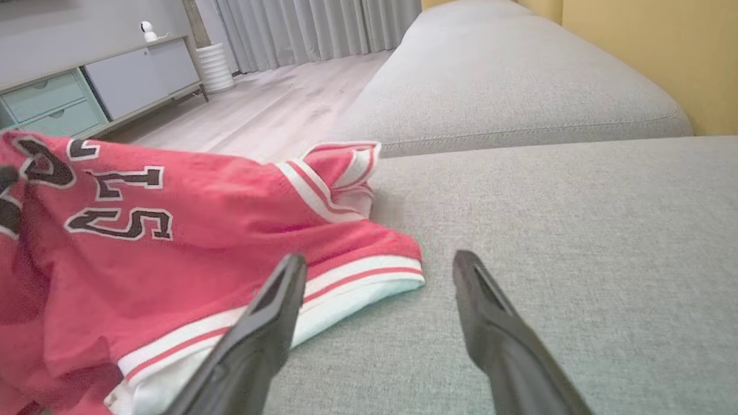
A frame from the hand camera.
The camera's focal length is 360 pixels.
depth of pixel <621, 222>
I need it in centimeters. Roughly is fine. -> 23 centimeters
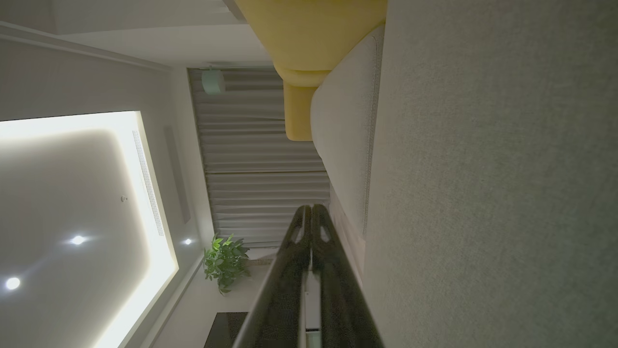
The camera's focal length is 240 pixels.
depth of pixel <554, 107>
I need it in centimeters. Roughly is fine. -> 11 centimeters
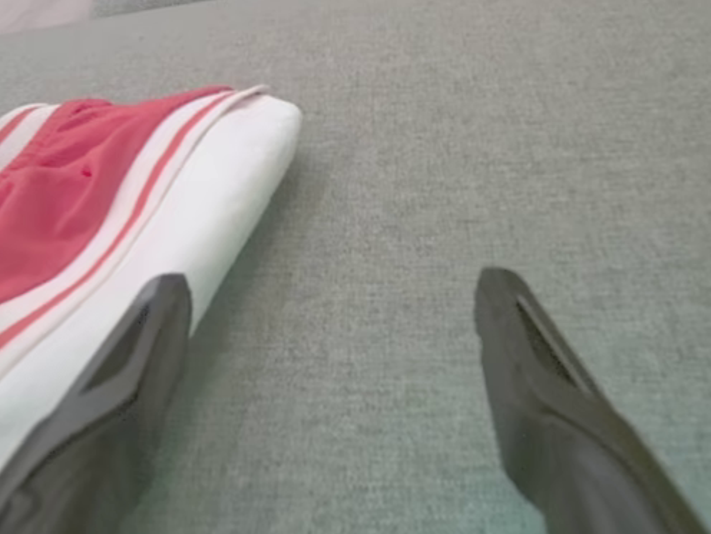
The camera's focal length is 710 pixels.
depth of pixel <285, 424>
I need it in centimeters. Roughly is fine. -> 15 centimeters
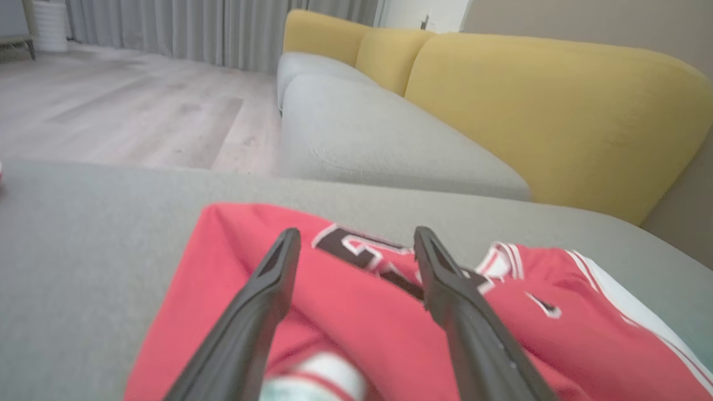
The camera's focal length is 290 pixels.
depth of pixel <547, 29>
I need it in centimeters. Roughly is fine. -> 111 centimeters
